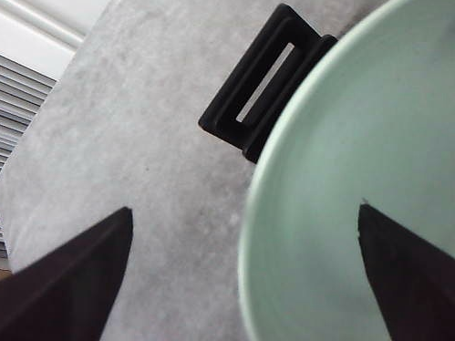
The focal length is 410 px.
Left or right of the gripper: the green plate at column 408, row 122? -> right
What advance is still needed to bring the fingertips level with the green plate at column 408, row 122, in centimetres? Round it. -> approximately 5 cm
